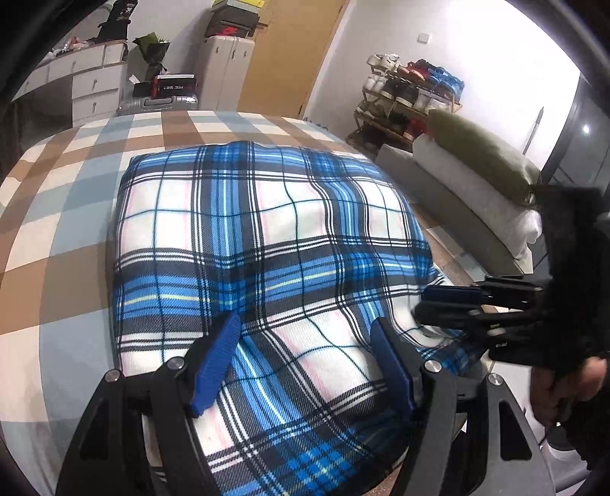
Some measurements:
Is the camera more than 60 cm away from the shoe rack at (403, 102)? True or false?
=> true
Is the camera more than 180 cm away from the suitcase at (160, 104)? True or false?
=> false
Is the camera more than 32 cm away from pixel (402, 155)? True or false?
=> true
Is the camera more than 300 cm away from pixel (269, 92)? True or false?
=> false
Is the camera more than 80 cm away from pixel (424, 131)? True or false?
=> true
Is the camera more than 12 cm away from pixel (401, 367)? True or false?
=> false
